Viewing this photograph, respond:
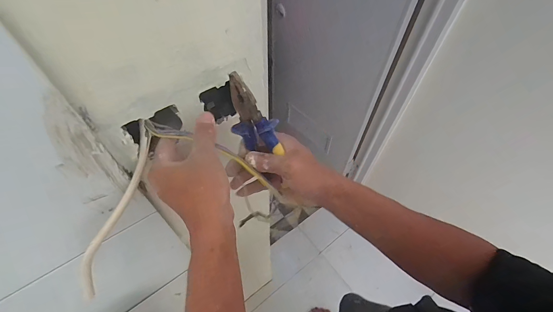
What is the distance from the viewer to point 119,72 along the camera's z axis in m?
0.253

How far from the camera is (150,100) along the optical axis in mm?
287

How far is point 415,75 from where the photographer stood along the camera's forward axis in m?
0.855

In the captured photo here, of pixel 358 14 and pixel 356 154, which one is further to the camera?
pixel 356 154

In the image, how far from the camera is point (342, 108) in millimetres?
1238

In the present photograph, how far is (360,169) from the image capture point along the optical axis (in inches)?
53.37

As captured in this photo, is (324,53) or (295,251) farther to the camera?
(295,251)

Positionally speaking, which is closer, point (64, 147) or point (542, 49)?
point (64, 147)

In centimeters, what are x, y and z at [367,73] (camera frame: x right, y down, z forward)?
(35.7, -32.2, 102.5)

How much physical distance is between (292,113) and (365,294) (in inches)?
39.25

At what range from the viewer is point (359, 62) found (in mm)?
1028

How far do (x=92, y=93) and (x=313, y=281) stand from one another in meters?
1.459

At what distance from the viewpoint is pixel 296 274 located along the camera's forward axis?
1.492 metres

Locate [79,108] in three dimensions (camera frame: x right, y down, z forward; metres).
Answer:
(-0.179, -0.043, 0.248)

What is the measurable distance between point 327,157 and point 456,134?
0.759 meters

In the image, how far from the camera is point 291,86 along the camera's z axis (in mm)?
1390

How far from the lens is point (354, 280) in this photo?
4.400ft

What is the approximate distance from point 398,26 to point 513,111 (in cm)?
43.6

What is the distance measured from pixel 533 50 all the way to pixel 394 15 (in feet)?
1.723

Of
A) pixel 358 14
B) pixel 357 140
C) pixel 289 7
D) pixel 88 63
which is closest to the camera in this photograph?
pixel 88 63

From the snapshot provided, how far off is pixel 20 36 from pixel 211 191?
179 millimetres

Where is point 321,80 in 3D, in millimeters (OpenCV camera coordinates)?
(214, -353, 1242)

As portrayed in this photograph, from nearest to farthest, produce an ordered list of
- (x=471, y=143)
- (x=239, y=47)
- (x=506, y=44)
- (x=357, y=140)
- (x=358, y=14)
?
(x=239, y=47) < (x=506, y=44) < (x=471, y=143) < (x=358, y=14) < (x=357, y=140)
